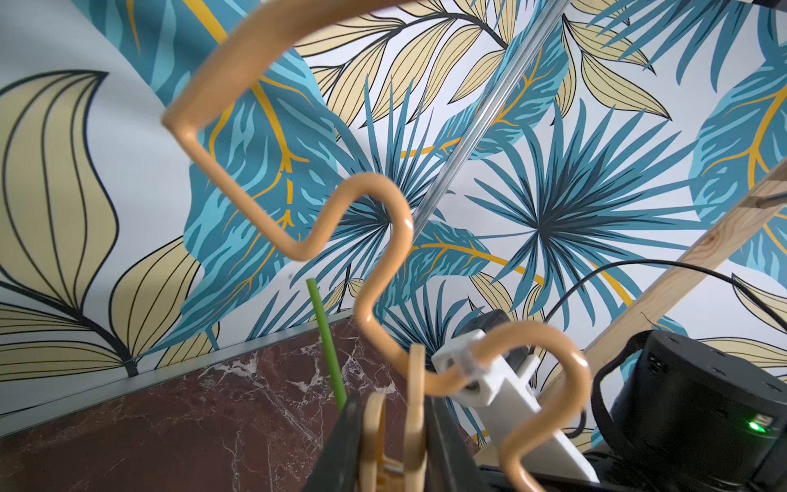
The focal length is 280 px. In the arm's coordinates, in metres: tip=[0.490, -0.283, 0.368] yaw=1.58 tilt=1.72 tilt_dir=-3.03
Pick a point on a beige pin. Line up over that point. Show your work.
Beige pin: pixel (415, 383)
Where the gripper would land: (393, 400)
Gap right in the picture ≈ 0.001 m
Gap up in the picture ≈ -0.004 m
Picture right, in the arm's axes = (cos(yaw), sin(yaw)) = (cos(1.58), sin(1.58)) = (-0.009, 1.000)
Picture up, in the arm's axes = (-sin(yaw), cos(yaw)) = (-1.000, -0.009)
Move = gap right * picture right + gap up * picture up = 0.001 * (-0.009, 1.000) + (-0.004) * (-1.000, -0.009) = (0.004, 0.001) m
Target = tip + move = (0.490, -0.283) + (0.004, 0.001) = (0.494, -0.282) m
Distance to move = sqrt(0.004^2 + 0.001^2) = 0.004 m
Lined up to begin with (within 0.02 m)? 0.004 < 0.02, so yes
